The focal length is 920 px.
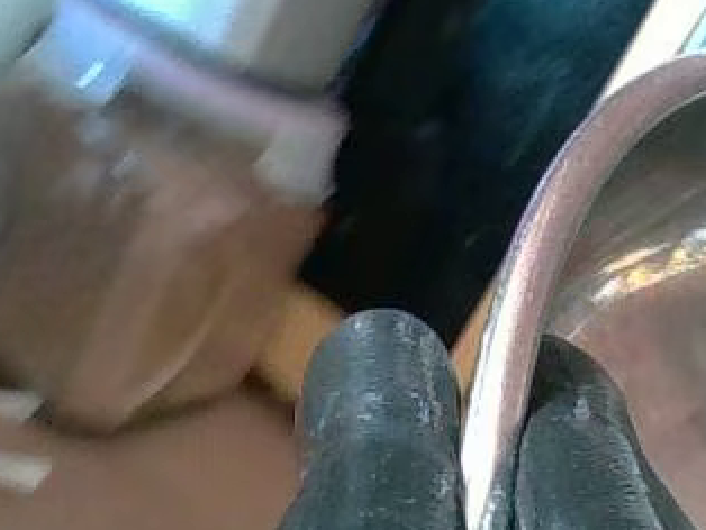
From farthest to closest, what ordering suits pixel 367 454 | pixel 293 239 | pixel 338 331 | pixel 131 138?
1. pixel 293 239
2. pixel 131 138
3. pixel 338 331
4. pixel 367 454

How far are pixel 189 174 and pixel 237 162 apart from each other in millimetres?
18

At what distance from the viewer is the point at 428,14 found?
0.384 meters

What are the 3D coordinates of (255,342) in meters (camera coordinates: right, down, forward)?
(-0.043, 0.034, 0.396)

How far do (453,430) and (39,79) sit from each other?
289 millimetres

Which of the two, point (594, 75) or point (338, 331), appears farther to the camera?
point (594, 75)

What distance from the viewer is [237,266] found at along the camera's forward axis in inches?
13.69

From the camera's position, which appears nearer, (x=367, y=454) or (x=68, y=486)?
(x=367, y=454)

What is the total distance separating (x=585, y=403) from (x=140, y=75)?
273mm

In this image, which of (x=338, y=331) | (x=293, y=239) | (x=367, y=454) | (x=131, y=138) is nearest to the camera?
(x=367, y=454)

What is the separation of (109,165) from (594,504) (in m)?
0.278

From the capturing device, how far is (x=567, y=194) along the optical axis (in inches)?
3.41

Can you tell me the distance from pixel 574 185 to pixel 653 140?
0.030 metres

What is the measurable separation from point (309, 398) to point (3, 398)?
11.39 inches

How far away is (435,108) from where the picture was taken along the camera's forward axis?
1.258 feet

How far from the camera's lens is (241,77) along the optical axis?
333mm

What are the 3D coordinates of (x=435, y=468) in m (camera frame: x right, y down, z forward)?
(0.006, 0.015, 0.068)

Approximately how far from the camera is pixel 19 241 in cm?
33.3

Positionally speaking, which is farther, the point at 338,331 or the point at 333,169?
the point at 333,169

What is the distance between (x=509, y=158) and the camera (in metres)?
0.370

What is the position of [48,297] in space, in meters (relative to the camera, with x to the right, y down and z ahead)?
(-0.109, 0.012, 0.332)

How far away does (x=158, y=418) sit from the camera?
15.00 inches

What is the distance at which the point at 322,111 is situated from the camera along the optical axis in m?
0.365
